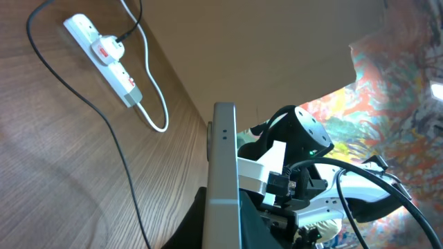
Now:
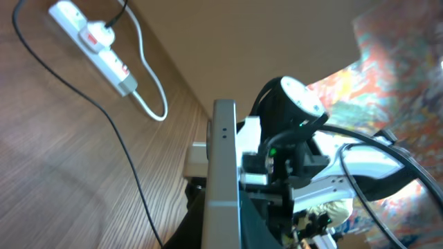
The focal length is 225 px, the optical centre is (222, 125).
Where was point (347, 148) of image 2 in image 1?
[343, 173]
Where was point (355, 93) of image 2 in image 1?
[348, 110]
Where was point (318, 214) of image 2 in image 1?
[308, 229]
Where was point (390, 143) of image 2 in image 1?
[381, 169]
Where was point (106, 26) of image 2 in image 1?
[117, 41]
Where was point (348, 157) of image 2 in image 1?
[344, 181]
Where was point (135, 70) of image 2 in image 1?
[140, 82]
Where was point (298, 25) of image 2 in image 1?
[298, 46]
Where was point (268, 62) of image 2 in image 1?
[267, 79]
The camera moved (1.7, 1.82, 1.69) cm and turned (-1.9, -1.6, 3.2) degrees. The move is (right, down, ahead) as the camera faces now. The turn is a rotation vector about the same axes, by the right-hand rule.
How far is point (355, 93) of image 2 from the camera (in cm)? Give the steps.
Same point in image 1: (348, 110)
Lens distortion: small
Without the rotation = (348, 110) rotated by (1.9, 1.6, -3.2) degrees = (356, 95)
Shift in y = 95 − 93 = 2 px, too small to triangulate
Depth ≈ 240.5 cm
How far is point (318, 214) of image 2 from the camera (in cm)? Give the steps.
Same point in image 1: (308, 229)
Lens distortion: small
Without the rotation = (308, 229) rotated by (1.9, 1.6, -3.2) degrees = (319, 216)
Shift in y = 216 − 214 = 2 px, too small to triangulate
Depth ≈ 144.2 cm
